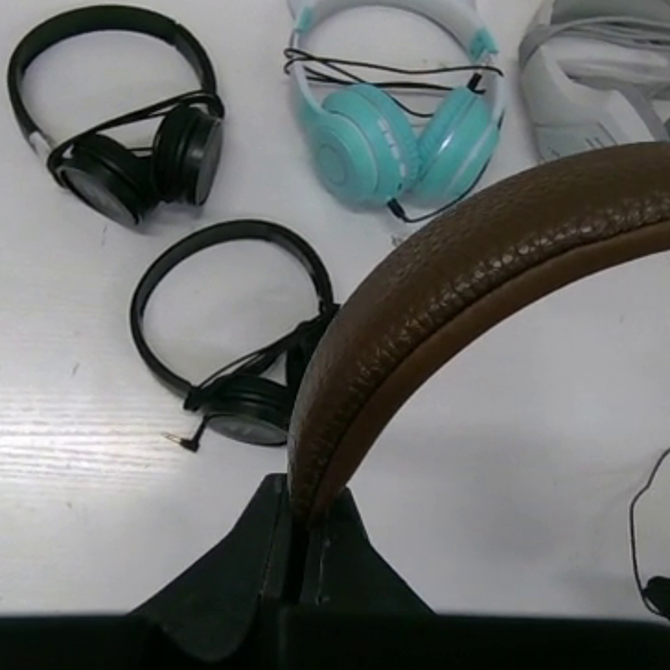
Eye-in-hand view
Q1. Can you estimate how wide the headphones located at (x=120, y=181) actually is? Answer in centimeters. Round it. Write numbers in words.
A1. fourteen centimetres

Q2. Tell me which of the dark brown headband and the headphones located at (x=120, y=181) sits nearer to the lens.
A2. the dark brown headband

